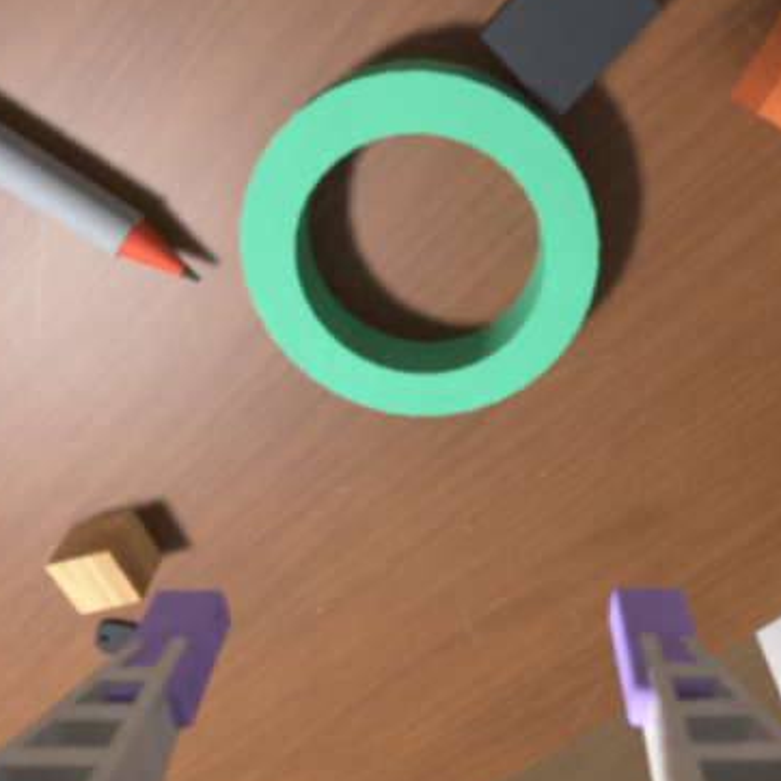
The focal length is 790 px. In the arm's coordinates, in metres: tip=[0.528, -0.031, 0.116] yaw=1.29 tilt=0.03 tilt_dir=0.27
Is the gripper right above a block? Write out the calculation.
Block: at (570, 16)
Where the gripper would land: (443, 259)
Offset right in the image ≈ 0.037 m
Offset up in the image ≈ 0.073 m
Image right, in the arm's axes = (cos(yaw), sin(yaw)) = (cos(1.29), sin(1.29)) = (0.277, 0.961)
Image up, in the arm's axes = (-sin(yaw), cos(yaw)) = (-0.961, 0.277)
Move = offset right × image right + offset up × image up = 0.037 × (0.277, 0.961) + 0.073 × (-0.961, 0.277) = (-0.060, 0.056) m
Goal = tip + move = (0.528, -0.031) + (-0.060, 0.056) = (0.468, 0.025) m
Distance to move = √((-0.060)² + 0.056²) = 0.082 m
Lined up (within 0.02 m)? 0.082 ≥ 0.02, so no
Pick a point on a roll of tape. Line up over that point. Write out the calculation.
Roll of tape: at (363, 348)
Where the gripper would land: (443, 259)
Offset right in the image ≈ -0.026 m
Offset up in the image ≈ -0.024 m
Image right, in the arm's axes = (cos(yaw), sin(yaw)) = (cos(1.29), sin(1.29)) = (0.277, 0.961)
Image up, in the arm's axes = (-sin(yaw), cos(yaw)) = (-0.961, 0.277)
Move = offset right × image right + offset up × image up = -0.026 × (0.277, 0.961) + (-0.024) × (-0.961, 0.277) = (0.016, -0.032) m
Goal = tip + move = (0.528, -0.031) + (0.016, -0.032) = (0.544, -0.063) m
Distance to move = √(0.016² + (-0.032)²) = 0.036 m
Lined up to begin with (within 0.02 m)? 0.036 ≥ 0.02, so no
